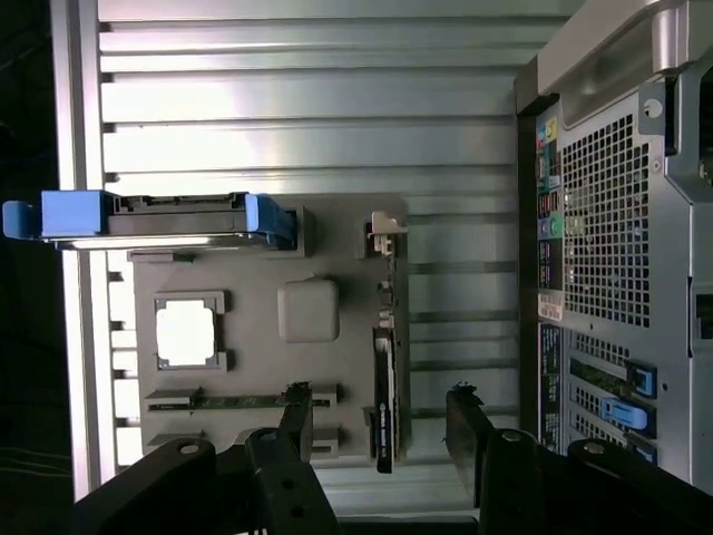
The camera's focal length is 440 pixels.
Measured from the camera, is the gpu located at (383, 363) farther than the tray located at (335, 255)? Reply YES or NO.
NO

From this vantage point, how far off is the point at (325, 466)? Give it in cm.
approximately 36.2 cm

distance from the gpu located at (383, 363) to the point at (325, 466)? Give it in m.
approximately 0.140 m

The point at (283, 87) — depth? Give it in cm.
approximately 35.0 cm

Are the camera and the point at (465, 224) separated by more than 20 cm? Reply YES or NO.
YES

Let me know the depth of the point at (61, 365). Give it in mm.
approximately 1173 mm

